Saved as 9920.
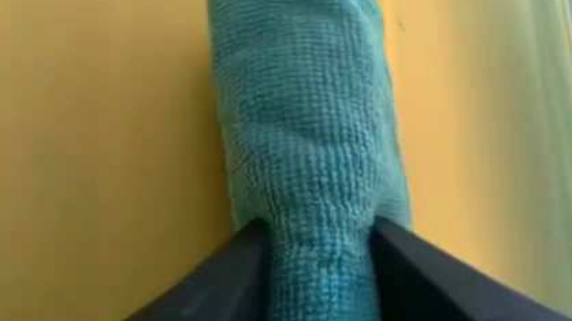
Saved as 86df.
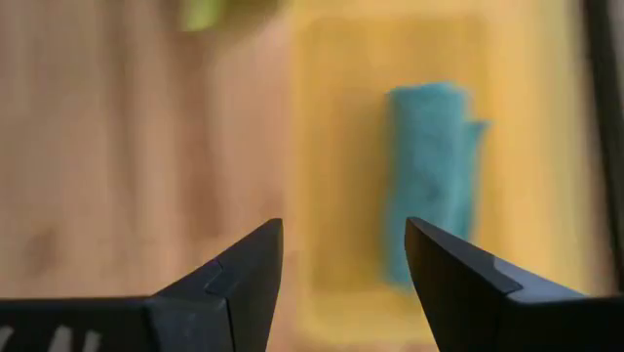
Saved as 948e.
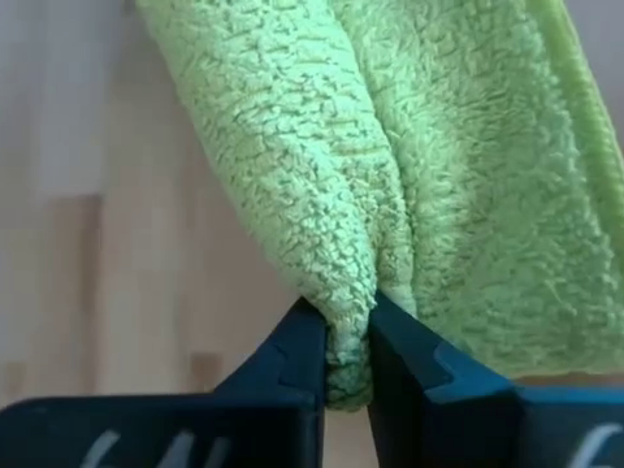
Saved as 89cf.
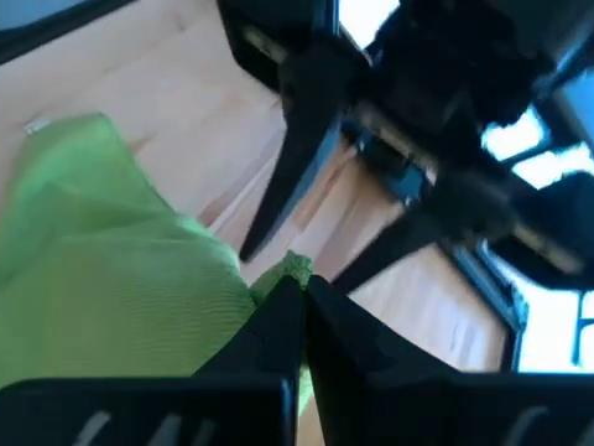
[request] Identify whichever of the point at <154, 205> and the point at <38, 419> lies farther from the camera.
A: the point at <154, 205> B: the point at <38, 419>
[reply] A: the point at <154, 205>
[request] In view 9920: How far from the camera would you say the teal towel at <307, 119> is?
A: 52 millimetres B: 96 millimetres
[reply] B: 96 millimetres
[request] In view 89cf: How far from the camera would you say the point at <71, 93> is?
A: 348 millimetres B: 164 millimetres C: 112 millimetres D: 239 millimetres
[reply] A: 348 millimetres
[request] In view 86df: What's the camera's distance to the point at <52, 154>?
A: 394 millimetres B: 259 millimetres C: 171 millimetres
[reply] B: 259 millimetres
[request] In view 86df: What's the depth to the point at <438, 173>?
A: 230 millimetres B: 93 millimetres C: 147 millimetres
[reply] A: 230 millimetres
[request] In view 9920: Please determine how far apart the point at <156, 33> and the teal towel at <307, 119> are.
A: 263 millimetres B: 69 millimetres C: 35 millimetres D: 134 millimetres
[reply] B: 69 millimetres
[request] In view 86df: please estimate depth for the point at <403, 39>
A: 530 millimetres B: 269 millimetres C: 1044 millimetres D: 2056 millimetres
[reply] B: 269 millimetres
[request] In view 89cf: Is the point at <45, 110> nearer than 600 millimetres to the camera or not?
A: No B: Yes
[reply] B: Yes
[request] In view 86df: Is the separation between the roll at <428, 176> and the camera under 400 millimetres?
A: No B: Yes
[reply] B: Yes
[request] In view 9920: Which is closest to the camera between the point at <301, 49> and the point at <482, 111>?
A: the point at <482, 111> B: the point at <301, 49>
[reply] B: the point at <301, 49>
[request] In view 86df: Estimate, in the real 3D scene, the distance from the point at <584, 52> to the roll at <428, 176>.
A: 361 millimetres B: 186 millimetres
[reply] B: 186 millimetres
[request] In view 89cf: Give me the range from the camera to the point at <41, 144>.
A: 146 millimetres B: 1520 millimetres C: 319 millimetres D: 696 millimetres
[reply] C: 319 millimetres
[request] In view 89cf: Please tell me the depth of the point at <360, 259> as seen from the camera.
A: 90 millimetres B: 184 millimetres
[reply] B: 184 millimetres
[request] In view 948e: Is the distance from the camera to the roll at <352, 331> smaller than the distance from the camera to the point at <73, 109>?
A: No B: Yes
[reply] B: Yes
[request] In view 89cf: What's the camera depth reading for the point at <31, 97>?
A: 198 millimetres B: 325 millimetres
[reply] B: 325 millimetres
